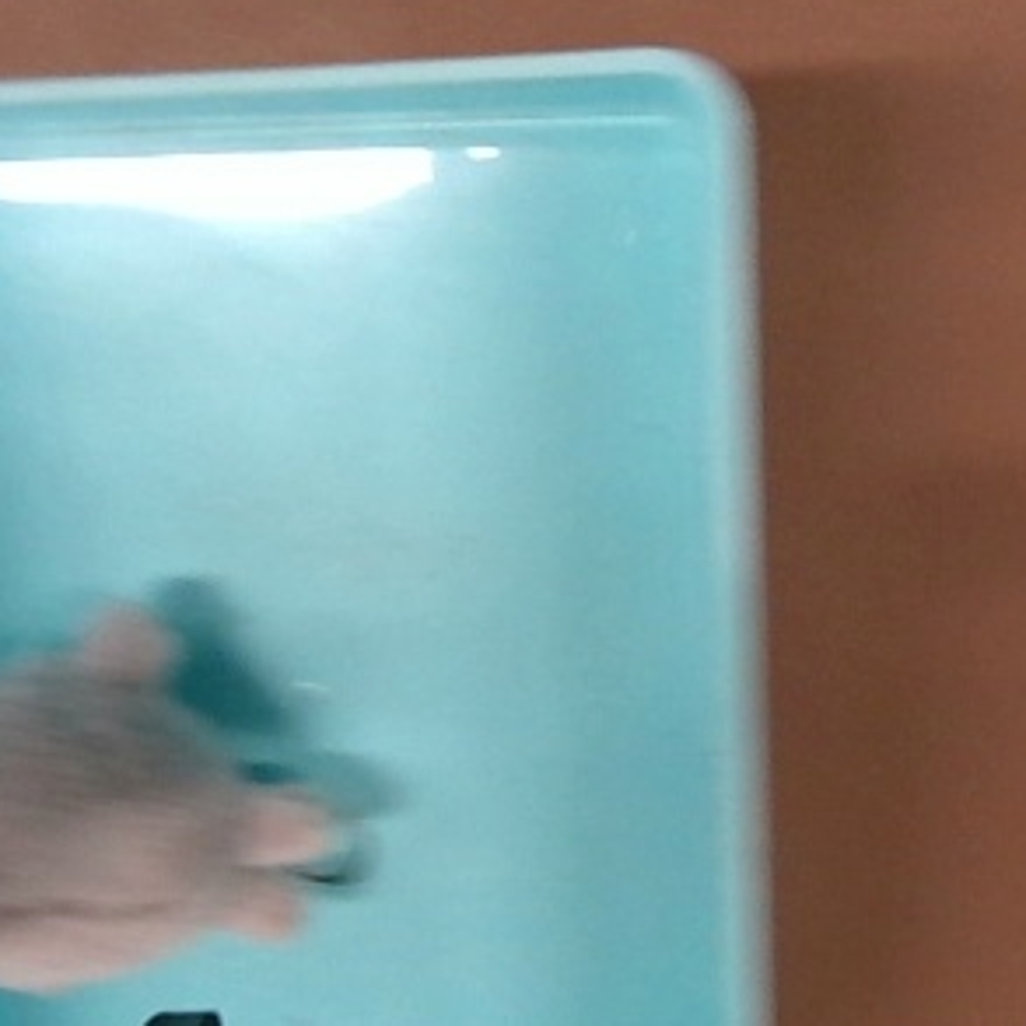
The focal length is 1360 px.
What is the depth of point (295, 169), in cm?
33.0
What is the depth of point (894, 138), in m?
0.326
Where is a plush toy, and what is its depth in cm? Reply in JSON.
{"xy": [57, 828], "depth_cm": 31.9}
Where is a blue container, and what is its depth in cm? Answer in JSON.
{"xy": [376, 355], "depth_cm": 34.5}
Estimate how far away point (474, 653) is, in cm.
37.1
